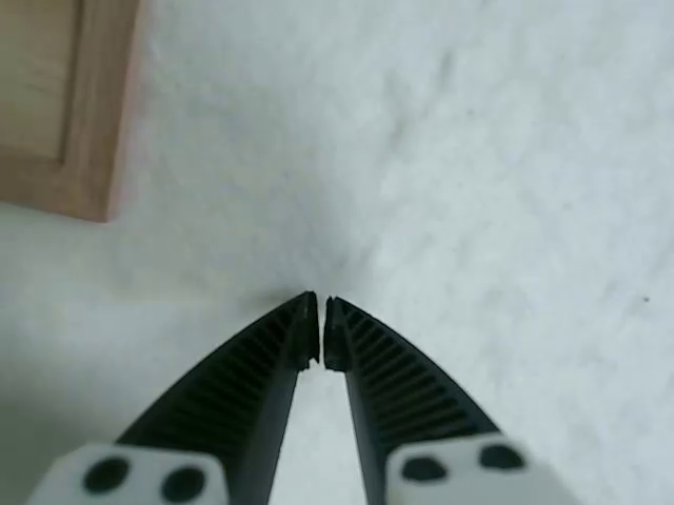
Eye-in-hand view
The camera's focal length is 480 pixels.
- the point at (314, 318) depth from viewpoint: 11.9 cm
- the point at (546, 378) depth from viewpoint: 13.3 cm
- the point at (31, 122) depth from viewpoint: 10.8 cm
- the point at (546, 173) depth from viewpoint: 11.8 cm
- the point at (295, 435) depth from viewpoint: 13.4 cm
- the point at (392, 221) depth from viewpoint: 12.0 cm
